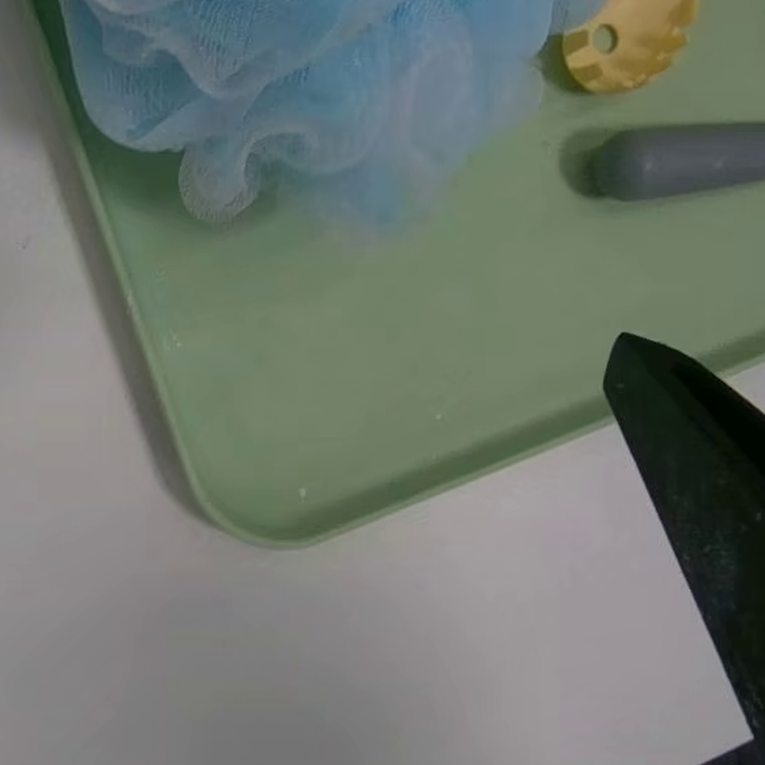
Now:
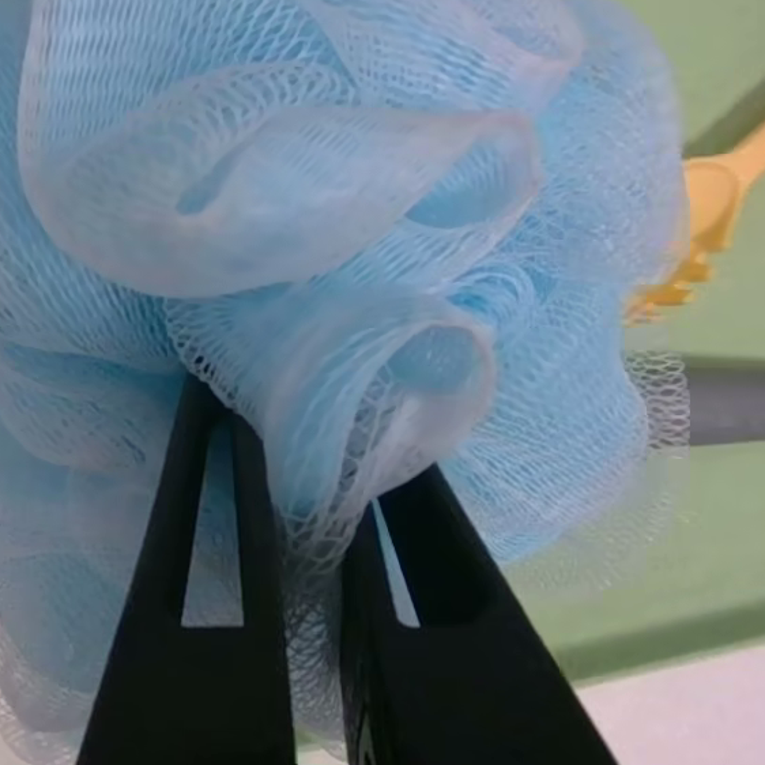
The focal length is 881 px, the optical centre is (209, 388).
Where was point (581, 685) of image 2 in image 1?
hidden
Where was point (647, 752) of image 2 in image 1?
hidden
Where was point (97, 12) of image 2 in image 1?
out of view
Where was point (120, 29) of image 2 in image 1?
out of view
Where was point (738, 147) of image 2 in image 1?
out of view
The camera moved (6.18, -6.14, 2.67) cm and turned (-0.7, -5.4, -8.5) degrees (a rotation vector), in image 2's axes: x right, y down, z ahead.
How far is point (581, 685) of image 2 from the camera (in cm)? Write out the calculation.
Match in image 1: hidden, so can't triangulate
Depth by eye ≈ 27.0 cm
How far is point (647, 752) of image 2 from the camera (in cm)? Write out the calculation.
Match in image 1: hidden, so can't triangulate
Depth by eye ≈ 27.9 cm
